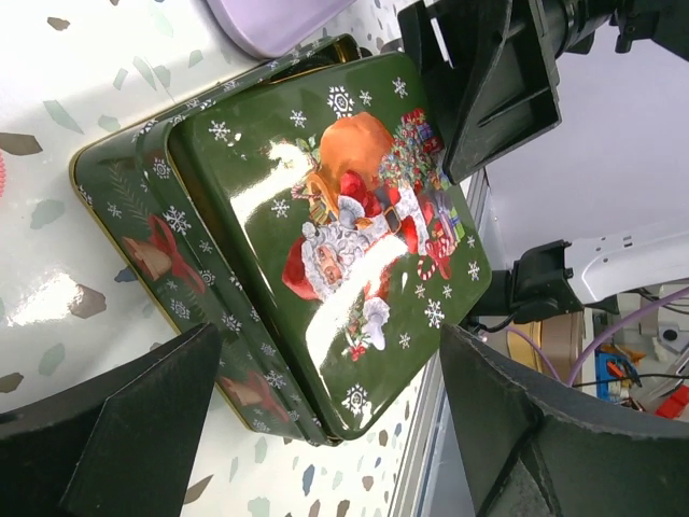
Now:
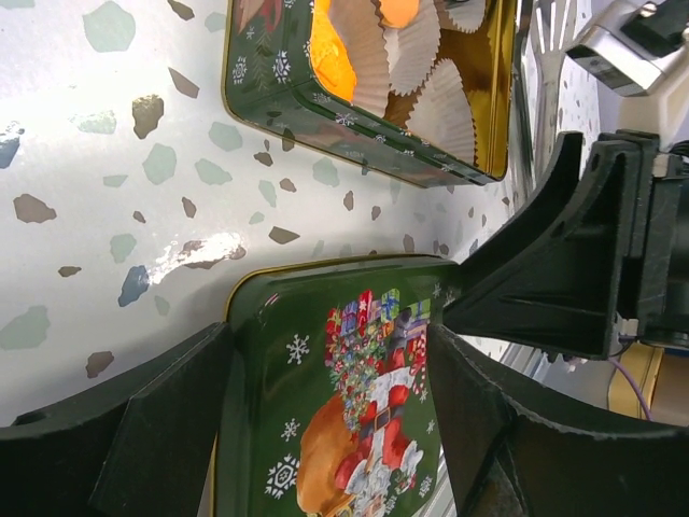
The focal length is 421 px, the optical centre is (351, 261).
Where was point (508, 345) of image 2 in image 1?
[421, 380]
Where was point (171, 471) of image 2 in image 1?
on the gripper
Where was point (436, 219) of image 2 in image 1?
hidden
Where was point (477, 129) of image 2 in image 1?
hidden
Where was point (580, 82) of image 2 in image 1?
hidden
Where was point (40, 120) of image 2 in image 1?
out of view
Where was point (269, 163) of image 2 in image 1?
hidden
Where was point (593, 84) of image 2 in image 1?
hidden
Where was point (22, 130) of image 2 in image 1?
out of view
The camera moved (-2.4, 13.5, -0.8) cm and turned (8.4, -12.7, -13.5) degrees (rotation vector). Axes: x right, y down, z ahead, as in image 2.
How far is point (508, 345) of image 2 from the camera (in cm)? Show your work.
Same point in image 1: (421, 380)
Lens distortion: small
Without the rotation = (421, 380) rotated by (-8.4, 12.7, 13.5) degrees = (487, 486)
Parallax in y = 486 - 345 = 141 px
Pixels from centre = 486 - 261 = 225 px
Depth = (focal length · move down - pixels from centre · move ahead) / parallax = (421 · 13.5 - 225 · (-0.8)) / 141 = (5683.5 - (-180)) / 141 = 5863.5 / 141 = 41.6 cm
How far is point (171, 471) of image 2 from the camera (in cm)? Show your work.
Same point in image 1: it moves with the camera, so can't triangulate
Depth by eye ≈ 9.5 cm
